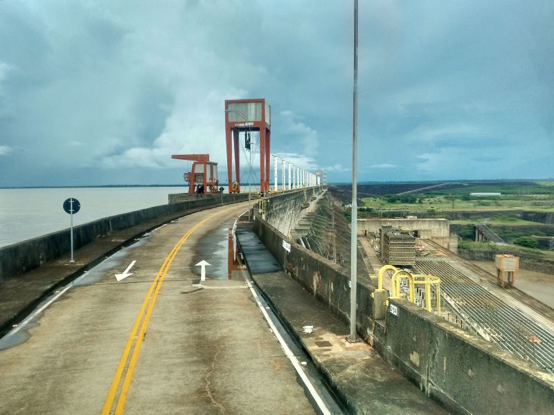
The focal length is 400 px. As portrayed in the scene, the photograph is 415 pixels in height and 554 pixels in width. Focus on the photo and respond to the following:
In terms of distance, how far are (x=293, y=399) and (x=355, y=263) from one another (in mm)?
3302

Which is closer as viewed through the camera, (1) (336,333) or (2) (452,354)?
(2) (452,354)

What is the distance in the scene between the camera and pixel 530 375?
16.1 feet

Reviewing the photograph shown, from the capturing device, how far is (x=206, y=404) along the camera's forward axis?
24.1 feet

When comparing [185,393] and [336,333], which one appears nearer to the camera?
[185,393]

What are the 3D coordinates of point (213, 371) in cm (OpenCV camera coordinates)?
(-138, 357, 872)

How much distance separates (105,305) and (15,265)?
5.80m

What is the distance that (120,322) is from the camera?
11844mm

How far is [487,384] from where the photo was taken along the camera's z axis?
565cm

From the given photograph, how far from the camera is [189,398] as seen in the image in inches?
299

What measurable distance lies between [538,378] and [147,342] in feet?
28.4

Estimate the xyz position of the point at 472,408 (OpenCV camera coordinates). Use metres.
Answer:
(2.90, 2.98, 5.92)

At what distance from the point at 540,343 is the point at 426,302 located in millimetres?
43898

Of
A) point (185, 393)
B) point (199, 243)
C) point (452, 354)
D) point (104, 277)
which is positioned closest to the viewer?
point (452, 354)

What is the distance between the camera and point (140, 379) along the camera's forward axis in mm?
8289

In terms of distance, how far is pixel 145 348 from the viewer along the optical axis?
9938 millimetres

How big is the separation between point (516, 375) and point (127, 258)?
20471 millimetres

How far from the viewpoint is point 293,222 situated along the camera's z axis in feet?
210

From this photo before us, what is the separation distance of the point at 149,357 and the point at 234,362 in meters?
2.00

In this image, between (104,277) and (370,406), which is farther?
(104,277)

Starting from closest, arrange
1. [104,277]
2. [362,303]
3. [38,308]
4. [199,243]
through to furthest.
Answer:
[362,303] → [38,308] → [104,277] → [199,243]

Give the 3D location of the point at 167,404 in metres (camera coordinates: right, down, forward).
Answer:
(-2.02, 3.62, 7.36)

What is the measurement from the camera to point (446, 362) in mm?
6629
